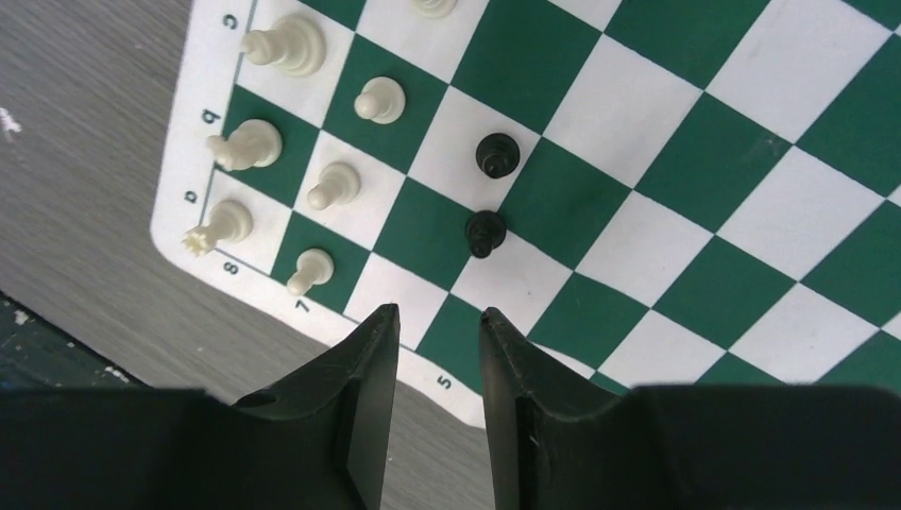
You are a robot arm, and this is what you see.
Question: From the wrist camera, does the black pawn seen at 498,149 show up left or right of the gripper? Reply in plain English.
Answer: Measured against the claw, the black pawn seen at 498,149 lies right.

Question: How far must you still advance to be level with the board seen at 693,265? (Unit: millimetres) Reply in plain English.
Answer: Ignoring sideways offset, the board seen at 693,265 is ahead of the fingertips along the approach axis by 27 mm.

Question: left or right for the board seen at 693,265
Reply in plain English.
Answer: To center on the board seen at 693,265, the arm must translate right.

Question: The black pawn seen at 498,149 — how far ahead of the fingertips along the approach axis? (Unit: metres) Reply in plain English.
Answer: For the fingertips to be even with the black pawn seen at 498,149, the arm must advance 0.053 m.

